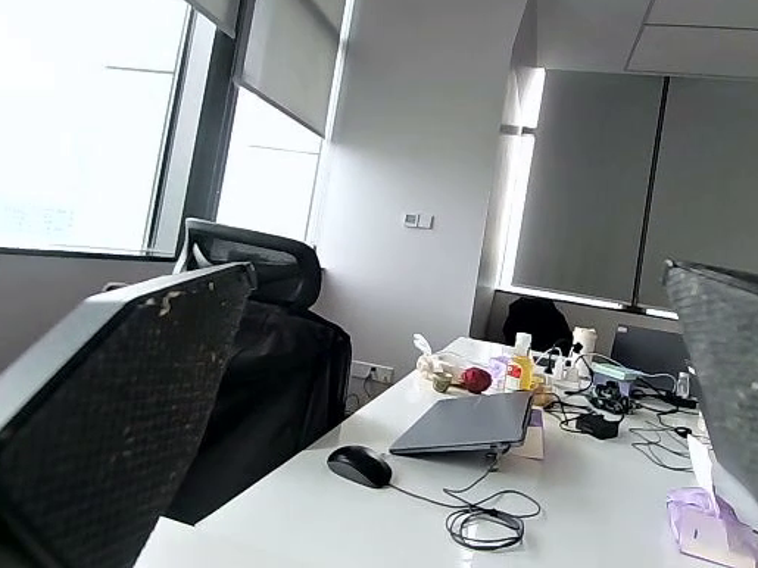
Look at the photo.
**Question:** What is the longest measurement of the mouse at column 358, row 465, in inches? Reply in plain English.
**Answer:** In real life, the mouse at column 358, row 465 is about 4.0 in long.

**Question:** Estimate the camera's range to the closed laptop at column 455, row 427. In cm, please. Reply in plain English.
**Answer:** Looking through the camera, the closed laptop at column 455, row 427 is about 85.4 cm away.

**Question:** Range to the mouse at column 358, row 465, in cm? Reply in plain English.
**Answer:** The camera sees the mouse at column 358, row 465 at a depth of 67.7 cm.

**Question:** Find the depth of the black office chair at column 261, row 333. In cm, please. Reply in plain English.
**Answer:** Seen from the camera, the black office chair at column 261, row 333 lies at a depth of 75.7 cm.

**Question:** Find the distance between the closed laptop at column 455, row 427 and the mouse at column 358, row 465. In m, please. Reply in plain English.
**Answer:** Straight-line distance, the closed laptop at column 455, row 427 to the mouse at column 358, row 465: 0.233 m.

